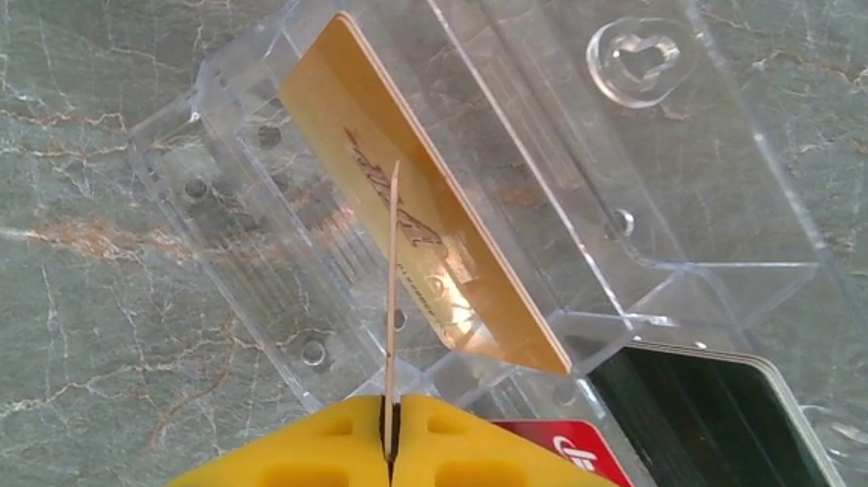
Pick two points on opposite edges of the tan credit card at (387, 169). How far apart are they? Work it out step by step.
True size: about 8.4 cm
Endpoints: (309, 50), (513, 362)
Size in the image = sqrt((513 - 309)^2 + (362 - 50)^2) = 373 px
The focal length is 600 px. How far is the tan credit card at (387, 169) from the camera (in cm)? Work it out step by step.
Distance = focal length * true size / size in the image = 600 * 8.4 / 373 = 13.5 cm
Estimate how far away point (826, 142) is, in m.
0.232
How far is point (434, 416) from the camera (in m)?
0.083
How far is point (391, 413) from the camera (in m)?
0.080
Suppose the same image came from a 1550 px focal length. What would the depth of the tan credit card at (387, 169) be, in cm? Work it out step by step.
Distance = focal length * true size / size in the image = 1550 * 8.4 / 373 = 34.9 cm
